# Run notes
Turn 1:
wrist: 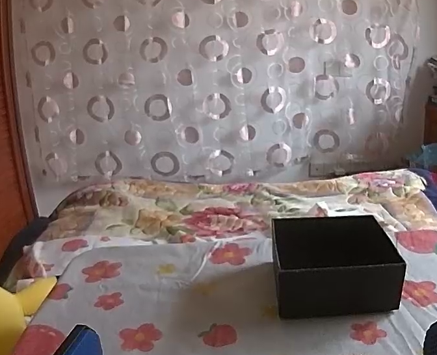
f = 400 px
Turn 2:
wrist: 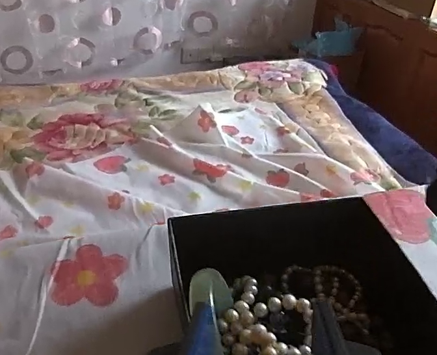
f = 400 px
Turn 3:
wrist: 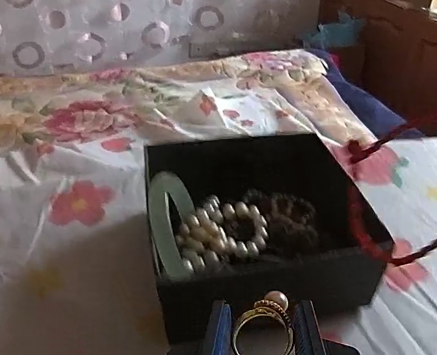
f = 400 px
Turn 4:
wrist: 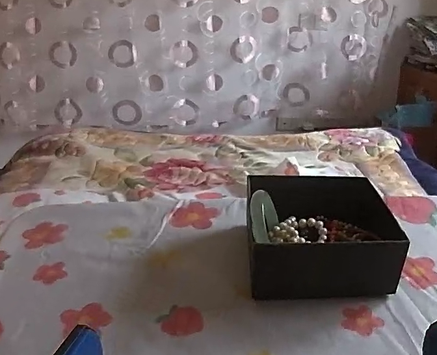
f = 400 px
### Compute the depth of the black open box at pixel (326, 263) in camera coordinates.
0.3 metres

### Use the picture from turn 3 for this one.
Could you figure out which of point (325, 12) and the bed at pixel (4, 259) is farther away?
Point (325, 12)

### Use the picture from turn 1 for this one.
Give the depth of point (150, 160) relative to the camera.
2.3 metres

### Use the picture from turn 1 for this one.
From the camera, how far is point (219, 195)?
1.5 metres

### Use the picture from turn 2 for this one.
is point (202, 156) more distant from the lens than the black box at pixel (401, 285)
Yes

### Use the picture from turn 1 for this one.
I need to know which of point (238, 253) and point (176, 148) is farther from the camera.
Point (176, 148)

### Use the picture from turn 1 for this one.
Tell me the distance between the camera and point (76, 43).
2.1 metres

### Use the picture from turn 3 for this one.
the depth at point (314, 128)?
1.0 metres

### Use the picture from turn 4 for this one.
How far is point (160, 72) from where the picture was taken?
2.1 metres

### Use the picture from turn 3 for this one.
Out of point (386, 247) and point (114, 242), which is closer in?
Point (386, 247)

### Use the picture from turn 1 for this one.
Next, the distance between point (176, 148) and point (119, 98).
0.4 metres

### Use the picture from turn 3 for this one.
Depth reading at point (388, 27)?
1.7 metres

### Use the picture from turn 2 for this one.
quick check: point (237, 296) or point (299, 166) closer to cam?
Point (237, 296)

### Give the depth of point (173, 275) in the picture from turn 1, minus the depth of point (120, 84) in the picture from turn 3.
-0.7 metres

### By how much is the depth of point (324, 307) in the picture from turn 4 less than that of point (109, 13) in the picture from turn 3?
1.5 metres

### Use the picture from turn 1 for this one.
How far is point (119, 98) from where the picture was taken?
2.2 metres

